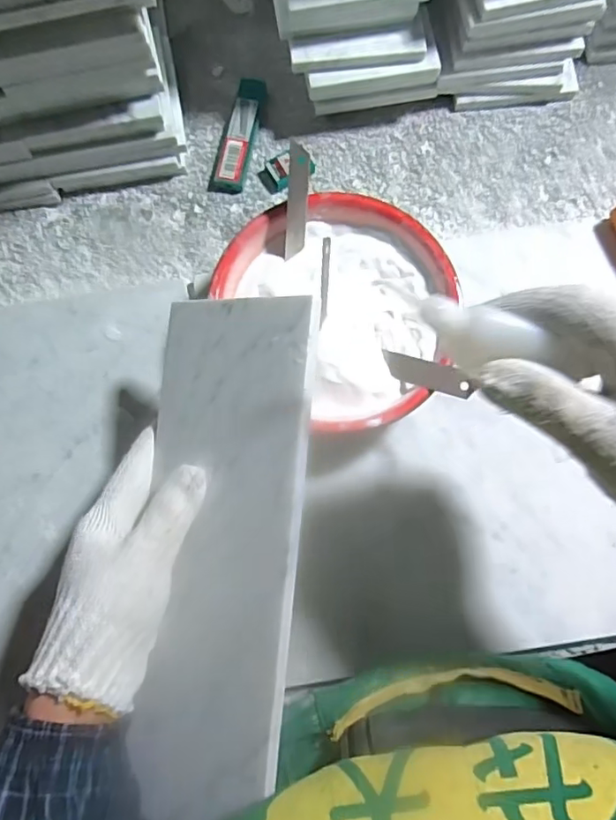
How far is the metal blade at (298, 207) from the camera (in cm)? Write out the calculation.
Opposite edges: (294, 141), (288, 260)
True size ≈ 8.1 cm
Apparent size = sqrt((294 - 288)^2 + (260 - 141)^2) = 119 px
Focal length ≈ 570 px
Distance = focal length * true size / apparent size = 570 * 8.1 / 119 = 38.8 cm
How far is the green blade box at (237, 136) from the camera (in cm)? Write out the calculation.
Opposite edges: (254, 79), (223, 193)
True size ≈ 9.8 cm
Apparent size = sqrt((254 - 223)^2 + (193 - 79)^2) = 118 px
Distance = focal length * true size / apparent size = 570 * 9.8 / 118 = 47.3 cm
